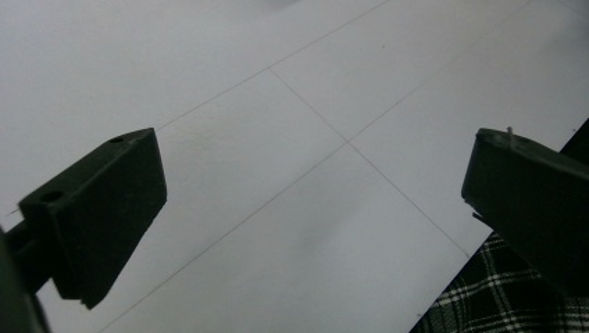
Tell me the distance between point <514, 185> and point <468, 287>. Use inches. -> 5.2 inches
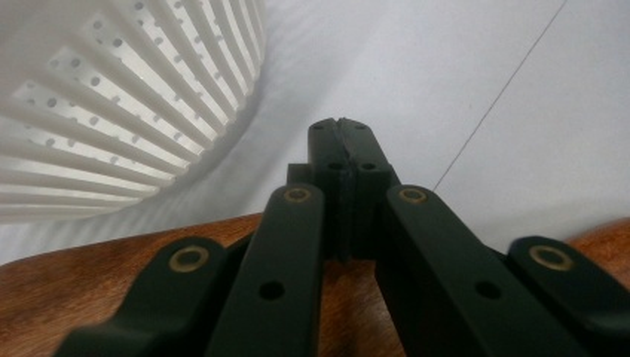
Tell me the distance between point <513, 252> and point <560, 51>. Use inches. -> 5.0 inches
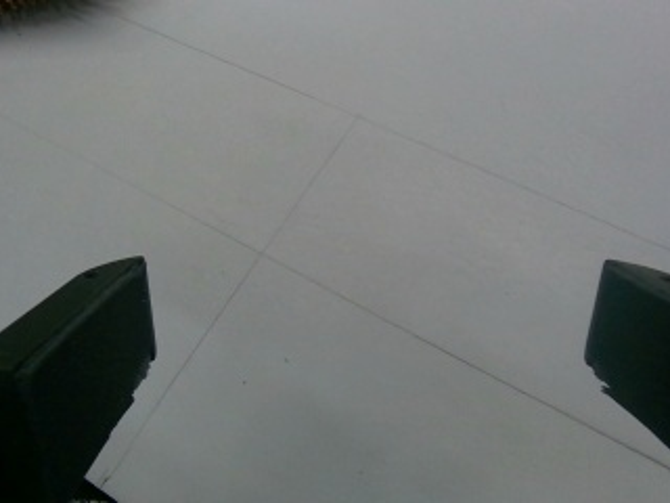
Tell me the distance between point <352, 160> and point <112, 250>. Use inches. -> 4.8 inches
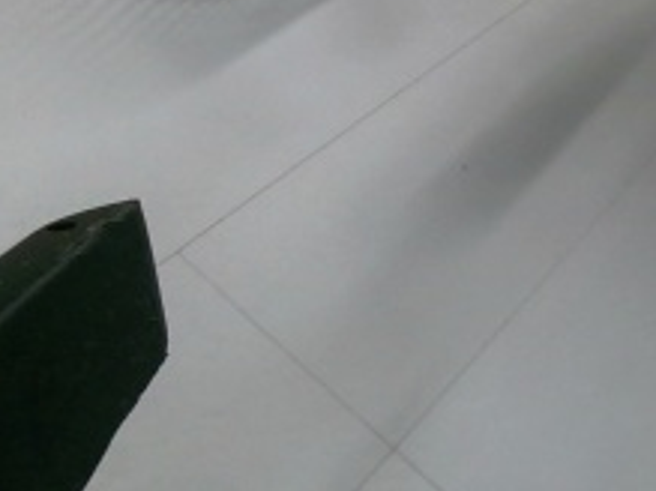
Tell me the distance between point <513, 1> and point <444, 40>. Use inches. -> 1.9 inches
